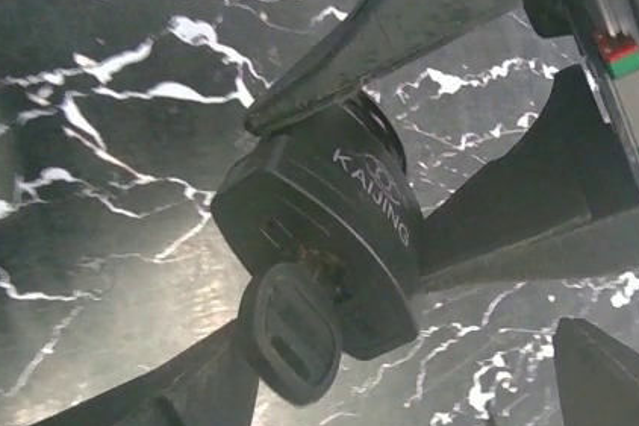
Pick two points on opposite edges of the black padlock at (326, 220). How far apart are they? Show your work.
Actual size: about 5.7 cm
Edges: (285, 133), (388, 351)
Size in pixels = sqrt((388 - 285)^2 + (351 - 133)^2) = 241 px
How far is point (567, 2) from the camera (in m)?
0.16
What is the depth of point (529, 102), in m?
0.46
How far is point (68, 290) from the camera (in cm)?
23.4
